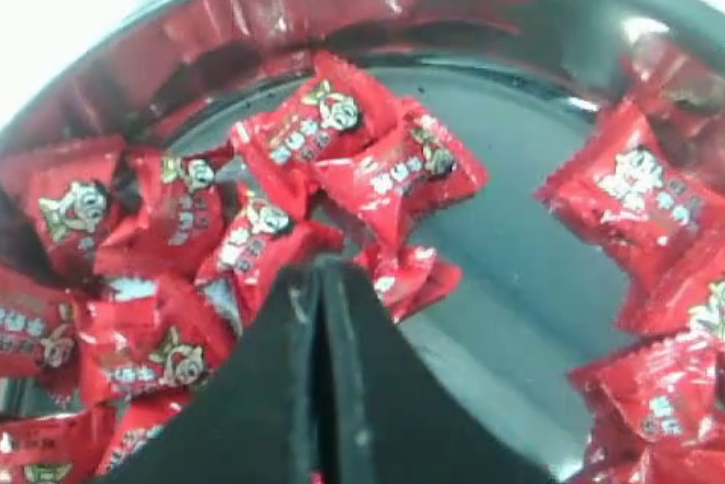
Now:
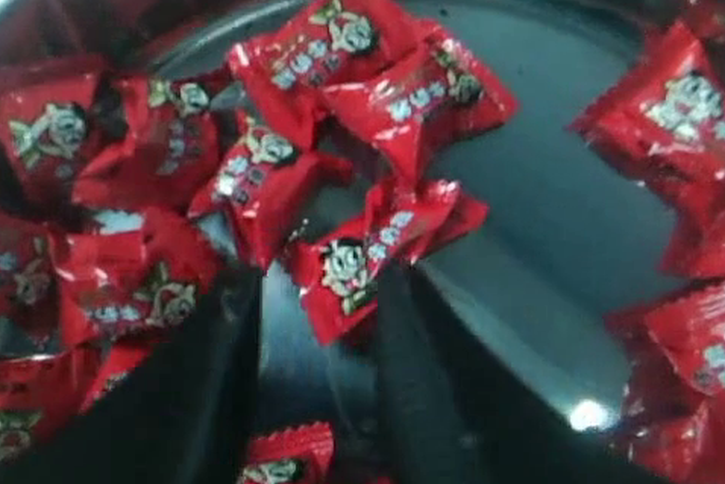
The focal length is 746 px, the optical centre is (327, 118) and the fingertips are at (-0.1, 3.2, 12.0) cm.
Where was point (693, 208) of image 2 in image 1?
[642, 271]
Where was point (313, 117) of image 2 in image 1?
[306, 190]
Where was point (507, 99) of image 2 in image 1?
[478, 171]
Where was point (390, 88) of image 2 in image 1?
[374, 163]
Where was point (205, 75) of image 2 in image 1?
[210, 151]
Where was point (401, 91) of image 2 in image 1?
[383, 166]
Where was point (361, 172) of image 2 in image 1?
[349, 240]
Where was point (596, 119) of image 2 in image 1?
[556, 189]
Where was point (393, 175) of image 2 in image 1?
[377, 243]
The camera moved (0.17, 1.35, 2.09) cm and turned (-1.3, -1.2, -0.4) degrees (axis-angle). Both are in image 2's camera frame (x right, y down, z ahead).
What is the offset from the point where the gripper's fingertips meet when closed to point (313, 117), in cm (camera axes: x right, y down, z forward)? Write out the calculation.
Same point in image 1: (306, 190)
Lens distortion: small
Corrected for the turn = (306, 190) rotated by (1.3, 1.2, 0.4) degrees = (321, 173)
Shift in y = 173 - 117 = 56 px
Pixels from centre = 173 - 118 = 55 px
Depth = (focal length · move down - pixels from centre · move ahead) / shift = (746 · 1.35 - 55 · 2.09) / 56 = (1007.1 - 114.95) / 56 = 892.15 / 56 = 15.9 cm
Right of the camera = (x - centre x) · depth / focal length = (313 - 327) · 15.9 / 746 = -0.3 cm
Down from the camera = (y - centre y) · depth / focal length = (117 - 118) · 15.9 / 746 = 0.0 cm
From the fingertips = (right, down, depth) - fingertips = (-0.3, 0.0, 15.9) - (-0.1, 3.2, 12.0) = (-0.2, -3.2, 3.9) cm
Between the fingers? no
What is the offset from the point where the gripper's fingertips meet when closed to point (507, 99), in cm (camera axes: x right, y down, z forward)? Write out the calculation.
Same point in image 1: (478, 171)
Lens distortion: small
Corrected for the turn = (478, 171) rotated by (1.3, 1.2, 0.4) degrees = (494, 155)
Shift in y = 155 - 99 = 56 px
Pixels from centre = 155 - 118 = 37 px
Depth = (focal length · move down - pixels from centre · move ahead) / shift = (746 · 1.35 - 37 · 2.09) / 56 = (1007.1 - 77.33) / 56 = 929.77 / 56 = 16.6 cm
Right of the camera = (x - centre x) · depth / focal length = (507 - 327) · 16.6 / 746 = 4.0 cm
Down from the camera = (y - centre y) · depth / focal length = (99 - 118) · 16.6 / 746 = -0.4 cm
From the fingertips = (right, down, depth) - fingertips = (4.0, -0.4, 16.6) - (-0.1, 3.2, 12.0) = (4.1, -3.6, 4.6) cm
Between the fingers? no
